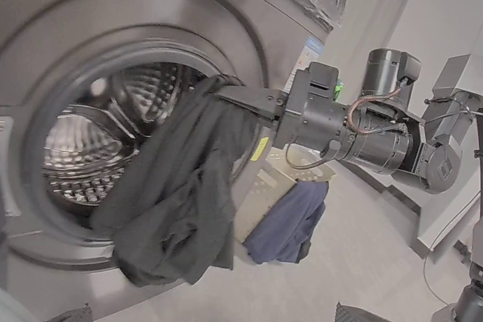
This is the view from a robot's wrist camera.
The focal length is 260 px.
Splitting the image down the middle, would the right piece hold less or more of the black garment at (167, 217) than the left piece? less
Is the black garment at (167, 217) neither right of the centre nor in the exact middle of the photo? yes
